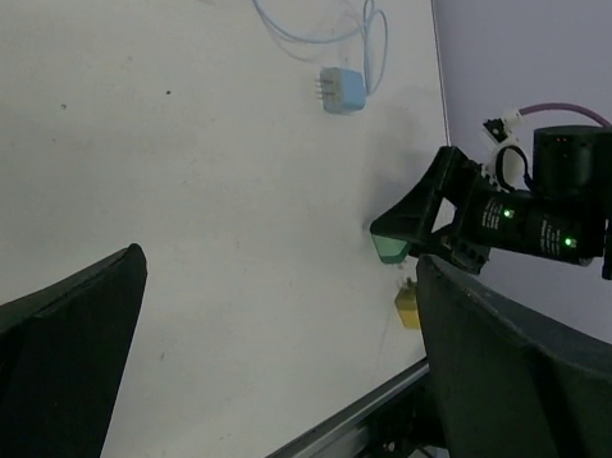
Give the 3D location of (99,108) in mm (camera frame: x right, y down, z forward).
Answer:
(-136, -80, 323)

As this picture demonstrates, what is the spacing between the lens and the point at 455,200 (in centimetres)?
50.2

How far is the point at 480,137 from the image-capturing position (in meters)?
0.82

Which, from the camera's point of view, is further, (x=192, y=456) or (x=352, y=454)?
(x=352, y=454)

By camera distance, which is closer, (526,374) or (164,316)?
(526,374)

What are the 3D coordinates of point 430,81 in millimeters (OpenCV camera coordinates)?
(187, -222, 741)

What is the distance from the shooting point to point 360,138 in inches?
22.67

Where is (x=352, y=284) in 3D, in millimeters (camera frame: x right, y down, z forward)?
(50, 60, 547)

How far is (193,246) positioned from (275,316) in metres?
0.11

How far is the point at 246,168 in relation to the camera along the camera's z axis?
42.7 centimetres

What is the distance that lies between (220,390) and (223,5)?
0.32 metres

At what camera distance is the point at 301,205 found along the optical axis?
0.48 m

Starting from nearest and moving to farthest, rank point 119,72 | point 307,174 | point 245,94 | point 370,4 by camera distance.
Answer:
point 119,72 < point 245,94 < point 307,174 < point 370,4

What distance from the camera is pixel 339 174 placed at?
0.54 metres

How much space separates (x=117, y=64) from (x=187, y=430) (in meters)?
0.26

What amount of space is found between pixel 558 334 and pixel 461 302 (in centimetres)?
2.3

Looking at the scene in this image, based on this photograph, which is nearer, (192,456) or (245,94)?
(192,456)

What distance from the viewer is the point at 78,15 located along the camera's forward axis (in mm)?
313

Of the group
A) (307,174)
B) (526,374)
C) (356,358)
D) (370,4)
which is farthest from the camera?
(370,4)

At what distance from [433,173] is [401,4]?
0.32 m

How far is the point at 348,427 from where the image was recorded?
1.695 ft

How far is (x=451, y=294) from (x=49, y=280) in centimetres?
25.7

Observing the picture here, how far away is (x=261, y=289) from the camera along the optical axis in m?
0.43
